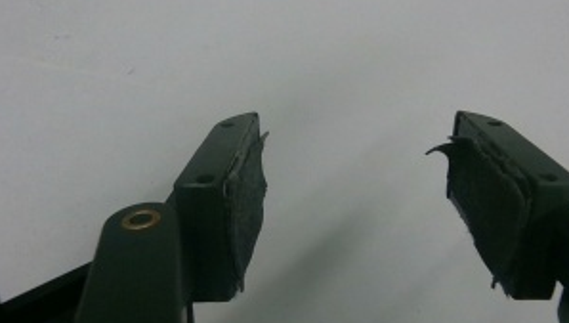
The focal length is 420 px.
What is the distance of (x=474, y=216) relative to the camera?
0.303 feet

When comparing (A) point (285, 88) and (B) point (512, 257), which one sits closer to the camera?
(B) point (512, 257)

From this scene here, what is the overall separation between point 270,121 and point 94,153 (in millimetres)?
64

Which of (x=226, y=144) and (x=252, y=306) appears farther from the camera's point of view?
(x=252, y=306)

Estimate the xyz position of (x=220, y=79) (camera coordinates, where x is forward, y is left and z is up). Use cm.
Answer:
(16.8, 2.5, 3.3)

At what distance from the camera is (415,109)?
0.537ft

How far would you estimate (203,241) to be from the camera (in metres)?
0.080

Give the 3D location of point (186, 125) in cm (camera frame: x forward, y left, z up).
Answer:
(16.0, 3.6, 1.4)

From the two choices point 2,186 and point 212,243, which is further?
point 2,186

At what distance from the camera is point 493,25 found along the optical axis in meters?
0.180

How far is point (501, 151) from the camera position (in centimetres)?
8.2

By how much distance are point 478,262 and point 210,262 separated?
0.339ft

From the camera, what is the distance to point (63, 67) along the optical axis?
0.554 feet

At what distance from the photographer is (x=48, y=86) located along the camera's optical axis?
0.166 m

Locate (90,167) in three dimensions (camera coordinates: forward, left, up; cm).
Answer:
(15.4, 6.8, -0.2)

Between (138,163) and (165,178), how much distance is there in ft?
0.038

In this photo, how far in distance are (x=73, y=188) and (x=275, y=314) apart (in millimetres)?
82

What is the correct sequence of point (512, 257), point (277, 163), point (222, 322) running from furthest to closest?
point (277, 163), point (222, 322), point (512, 257)

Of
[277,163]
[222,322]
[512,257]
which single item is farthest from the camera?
[277,163]

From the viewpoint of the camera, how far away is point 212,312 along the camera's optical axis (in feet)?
0.444

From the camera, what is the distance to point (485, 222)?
87 mm

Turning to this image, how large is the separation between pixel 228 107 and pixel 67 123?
0.058m

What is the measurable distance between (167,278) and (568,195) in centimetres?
6.9
